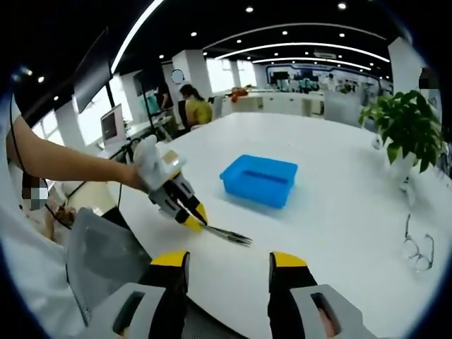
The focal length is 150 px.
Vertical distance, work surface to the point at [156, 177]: 151 mm
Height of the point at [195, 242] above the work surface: 0 mm
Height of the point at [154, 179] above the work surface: 150 mm
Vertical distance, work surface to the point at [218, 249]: 0 mm
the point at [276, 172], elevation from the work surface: 22 mm
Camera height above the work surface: 253 mm
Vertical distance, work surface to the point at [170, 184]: 105 mm
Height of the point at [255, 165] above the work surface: 30 mm
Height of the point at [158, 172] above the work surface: 157 mm
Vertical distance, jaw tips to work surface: 130 mm
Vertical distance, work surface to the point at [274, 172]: 21 mm
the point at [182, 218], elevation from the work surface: 53 mm
